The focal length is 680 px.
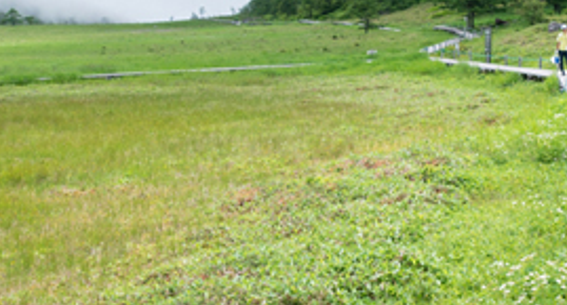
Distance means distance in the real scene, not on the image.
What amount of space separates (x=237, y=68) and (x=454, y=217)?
45.7 meters

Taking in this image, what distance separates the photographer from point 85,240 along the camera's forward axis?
43.4 ft

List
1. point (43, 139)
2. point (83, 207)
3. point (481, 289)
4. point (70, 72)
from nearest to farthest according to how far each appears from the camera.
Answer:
1. point (481, 289)
2. point (83, 207)
3. point (43, 139)
4. point (70, 72)

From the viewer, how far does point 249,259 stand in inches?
421

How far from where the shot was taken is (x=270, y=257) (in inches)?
416

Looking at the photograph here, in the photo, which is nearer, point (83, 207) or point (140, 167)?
point (83, 207)

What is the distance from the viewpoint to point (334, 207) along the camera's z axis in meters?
13.0

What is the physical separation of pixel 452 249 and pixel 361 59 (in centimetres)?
4700

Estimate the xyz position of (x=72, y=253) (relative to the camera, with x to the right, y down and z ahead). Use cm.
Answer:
(-359, 171, 1256)

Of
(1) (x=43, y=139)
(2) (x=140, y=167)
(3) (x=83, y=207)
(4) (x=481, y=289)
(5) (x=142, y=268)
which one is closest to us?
(4) (x=481, y=289)

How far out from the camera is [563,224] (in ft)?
32.6

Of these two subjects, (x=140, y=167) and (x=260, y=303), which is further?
(x=140, y=167)

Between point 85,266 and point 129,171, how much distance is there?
24.5 ft

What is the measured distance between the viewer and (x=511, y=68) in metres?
33.3

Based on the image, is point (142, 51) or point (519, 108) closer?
point (519, 108)

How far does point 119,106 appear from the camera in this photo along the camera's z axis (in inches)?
1349

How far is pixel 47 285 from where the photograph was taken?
1118 centimetres

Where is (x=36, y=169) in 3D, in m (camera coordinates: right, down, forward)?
(-6.66, 0.40, 19.77)

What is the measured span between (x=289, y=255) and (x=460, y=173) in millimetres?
5019

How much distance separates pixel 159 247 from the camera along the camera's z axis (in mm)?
12448

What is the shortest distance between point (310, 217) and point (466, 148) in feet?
19.0

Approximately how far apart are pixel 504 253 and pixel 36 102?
3245 cm

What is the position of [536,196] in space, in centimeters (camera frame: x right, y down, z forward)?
(450, 79, 1169)
